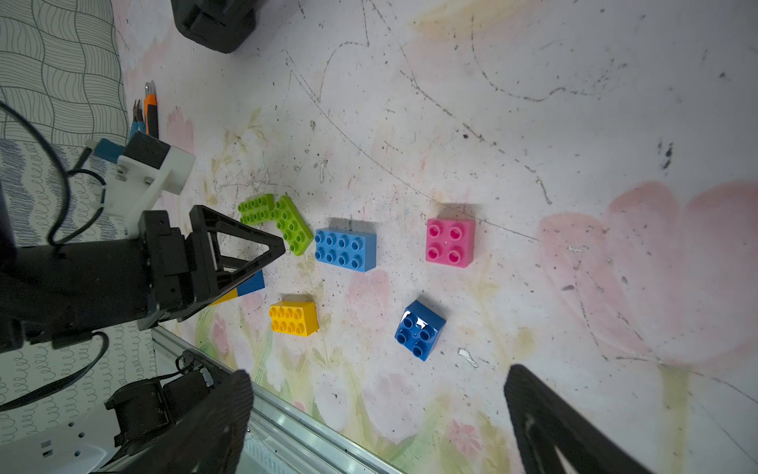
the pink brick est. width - 35 millimetres.
